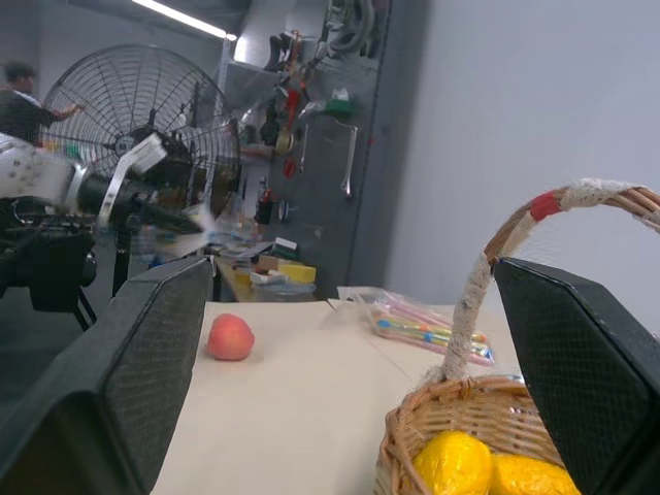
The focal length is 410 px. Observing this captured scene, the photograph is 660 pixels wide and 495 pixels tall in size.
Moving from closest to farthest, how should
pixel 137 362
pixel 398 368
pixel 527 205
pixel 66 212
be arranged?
pixel 137 362 → pixel 527 205 → pixel 66 212 → pixel 398 368

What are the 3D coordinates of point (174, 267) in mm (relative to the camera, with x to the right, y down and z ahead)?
(-31, 5, 84)

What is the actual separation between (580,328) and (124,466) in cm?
7.7

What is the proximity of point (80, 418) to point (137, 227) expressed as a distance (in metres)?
0.366

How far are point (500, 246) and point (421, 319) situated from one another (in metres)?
0.453

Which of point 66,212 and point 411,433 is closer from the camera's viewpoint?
point 411,433

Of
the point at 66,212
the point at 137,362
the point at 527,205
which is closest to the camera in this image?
the point at 137,362

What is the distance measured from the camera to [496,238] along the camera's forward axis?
264mm

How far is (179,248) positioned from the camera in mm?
403

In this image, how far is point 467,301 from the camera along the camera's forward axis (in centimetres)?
28.8

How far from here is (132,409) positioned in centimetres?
6.1

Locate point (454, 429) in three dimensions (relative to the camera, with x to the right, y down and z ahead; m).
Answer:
(0.098, 0.141, 0.305)

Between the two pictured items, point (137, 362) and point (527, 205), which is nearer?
point (137, 362)

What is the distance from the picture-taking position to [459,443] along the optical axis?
280mm

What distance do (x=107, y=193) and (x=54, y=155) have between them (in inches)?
2.34

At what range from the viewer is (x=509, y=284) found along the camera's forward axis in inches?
3.71

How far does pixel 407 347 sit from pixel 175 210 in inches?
16.59

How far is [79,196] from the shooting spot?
1.236ft

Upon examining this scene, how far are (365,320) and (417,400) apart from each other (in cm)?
46.3

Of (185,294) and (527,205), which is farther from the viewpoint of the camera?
(527,205)

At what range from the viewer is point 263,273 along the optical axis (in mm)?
1296

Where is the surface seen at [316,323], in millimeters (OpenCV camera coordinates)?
(-15, 136, 699)

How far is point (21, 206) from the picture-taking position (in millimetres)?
359
